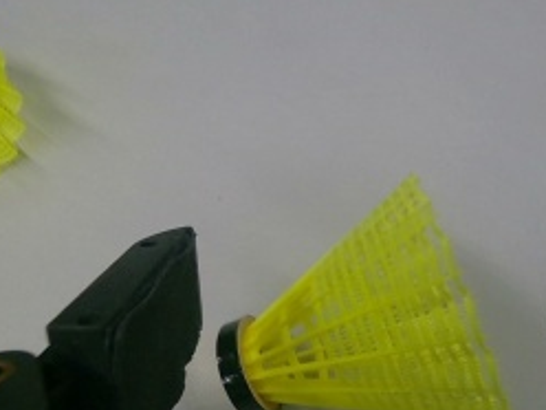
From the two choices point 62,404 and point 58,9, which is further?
point 58,9

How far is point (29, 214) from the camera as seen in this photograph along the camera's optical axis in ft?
0.641

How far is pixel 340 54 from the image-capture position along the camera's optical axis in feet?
0.763

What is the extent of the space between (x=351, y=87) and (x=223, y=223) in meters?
0.089

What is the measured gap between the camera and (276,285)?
163mm

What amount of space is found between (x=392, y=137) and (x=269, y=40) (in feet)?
0.291

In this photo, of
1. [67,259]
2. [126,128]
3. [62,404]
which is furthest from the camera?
[126,128]

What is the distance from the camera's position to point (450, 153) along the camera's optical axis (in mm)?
188

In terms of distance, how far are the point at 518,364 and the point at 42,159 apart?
0.197 m

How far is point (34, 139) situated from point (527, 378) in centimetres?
21.3

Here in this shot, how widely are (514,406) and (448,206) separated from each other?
0.073 meters

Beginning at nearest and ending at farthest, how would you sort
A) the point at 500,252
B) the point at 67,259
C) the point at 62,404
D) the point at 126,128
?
the point at 62,404
the point at 500,252
the point at 67,259
the point at 126,128

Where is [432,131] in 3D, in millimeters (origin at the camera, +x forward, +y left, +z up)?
(196, -67, 31)

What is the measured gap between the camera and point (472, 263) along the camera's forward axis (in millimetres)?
158

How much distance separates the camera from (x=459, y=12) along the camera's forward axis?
0.796 feet

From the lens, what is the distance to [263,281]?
16.5 centimetres

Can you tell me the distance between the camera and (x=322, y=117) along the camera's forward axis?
208 millimetres

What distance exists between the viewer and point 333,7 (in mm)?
256

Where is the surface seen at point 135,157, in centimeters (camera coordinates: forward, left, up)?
(20.7, 5.6, 1.9)

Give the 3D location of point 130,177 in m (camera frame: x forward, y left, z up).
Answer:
(0.200, 0.056, 0.011)

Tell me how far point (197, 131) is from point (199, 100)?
0.065ft

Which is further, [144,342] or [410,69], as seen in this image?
[410,69]
